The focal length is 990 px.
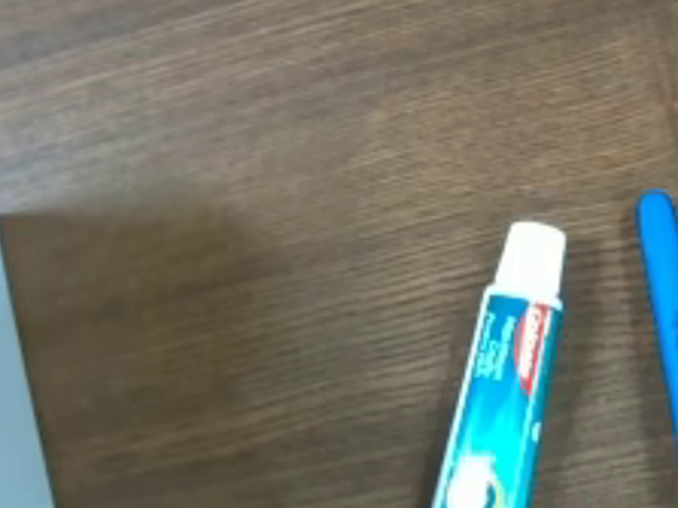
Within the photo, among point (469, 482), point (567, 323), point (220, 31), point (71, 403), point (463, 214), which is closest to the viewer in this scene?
point (469, 482)

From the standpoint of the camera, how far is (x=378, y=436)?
284 mm

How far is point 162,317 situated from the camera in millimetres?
321

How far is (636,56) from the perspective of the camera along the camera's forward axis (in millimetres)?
297

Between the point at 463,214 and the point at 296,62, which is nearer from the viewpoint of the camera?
the point at 463,214

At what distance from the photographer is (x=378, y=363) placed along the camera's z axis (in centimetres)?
29.2

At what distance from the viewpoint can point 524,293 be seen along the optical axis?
262 millimetres

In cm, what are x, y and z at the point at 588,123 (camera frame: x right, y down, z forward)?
(7.6, -4.0, 29.5)

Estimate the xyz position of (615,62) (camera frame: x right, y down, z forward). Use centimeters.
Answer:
(8.5, -5.9, 29.8)

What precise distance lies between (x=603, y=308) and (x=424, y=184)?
0.069 m

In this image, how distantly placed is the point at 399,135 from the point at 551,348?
9.0 cm

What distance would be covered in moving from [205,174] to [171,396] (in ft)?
0.238

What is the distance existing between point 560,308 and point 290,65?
12.4 cm

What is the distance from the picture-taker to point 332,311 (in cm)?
30.2

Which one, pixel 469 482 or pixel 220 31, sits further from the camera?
pixel 220 31

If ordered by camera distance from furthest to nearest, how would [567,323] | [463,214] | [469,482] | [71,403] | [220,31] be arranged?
[220,31] → [71,403] → [463,214] → [567,323] → [469,482]

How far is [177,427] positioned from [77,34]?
0.147m

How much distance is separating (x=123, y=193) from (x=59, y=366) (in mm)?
59

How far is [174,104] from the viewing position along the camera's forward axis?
0.346 meters

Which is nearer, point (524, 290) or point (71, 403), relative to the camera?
point (524, 290)

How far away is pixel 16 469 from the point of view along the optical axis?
0.308m

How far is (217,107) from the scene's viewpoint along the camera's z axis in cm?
34.0

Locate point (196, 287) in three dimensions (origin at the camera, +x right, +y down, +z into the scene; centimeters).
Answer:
(-4.3, 1.1, 32.0)
